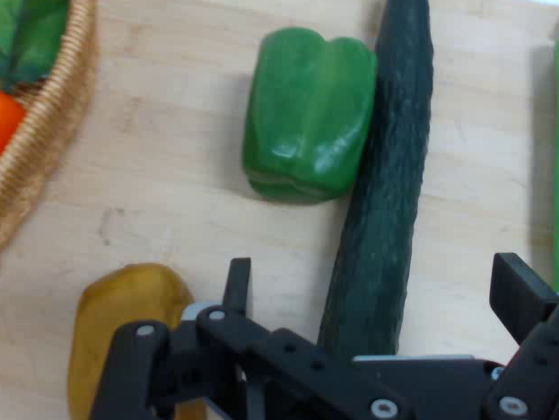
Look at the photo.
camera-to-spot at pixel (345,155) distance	25.8 centimeters.
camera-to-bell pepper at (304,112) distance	25.5 centimeters.
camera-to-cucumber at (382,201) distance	26.1 centimeters.
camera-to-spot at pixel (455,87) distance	32.1 centimeters.
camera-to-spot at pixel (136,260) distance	28.3 centimeters.
